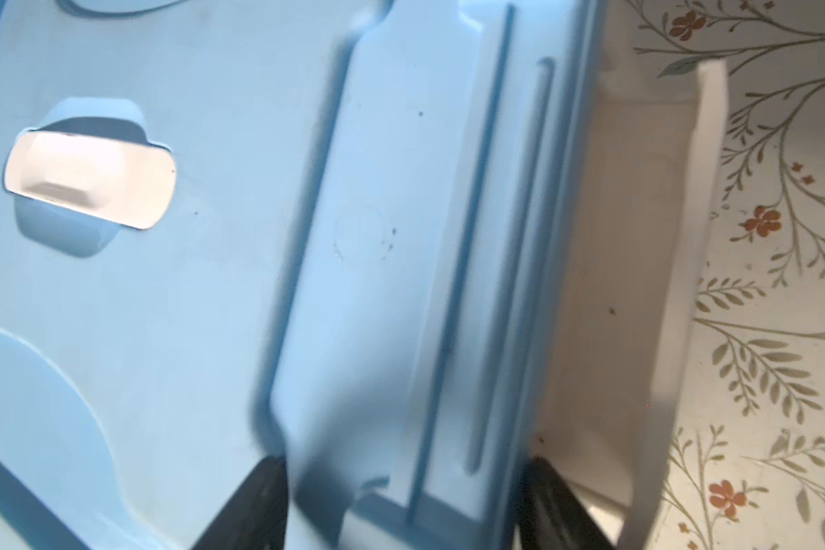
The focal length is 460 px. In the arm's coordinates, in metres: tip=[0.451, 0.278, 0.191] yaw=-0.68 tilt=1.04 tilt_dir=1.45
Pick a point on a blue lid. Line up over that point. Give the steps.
Blue lid: pixel (312, 9)
Spot straight below the gripper: (398, 483)
Error right in the picture ≈ -0.010 m
Error up in the picture ≈ 0.106 m
Picture right, in the arm's axes = (cos(yaw), sin(yaw)) = (cos(-0.68), sin(-0.68)) = (0.778, -0.629)
Picture up, in the arm's axes = (-sin(yaw), cos(yaw)) = (0.629, 0.778)
Move = error right * picture right + error up * picture up = -0.010 * (0.778, -0.629) + 0.106 * (0.629, 0.778) = (0.059, 0.089) m
New position = tip + move = (0.451, 0.278) + (0.059, 0.089) = (0.510, 0.367) m
Distance to move = sqrt(0.059^2 + 0.089^2) = 0.107 m
Lined up before moving (within 0.02 m)? 0.107 >= 0.02, so no
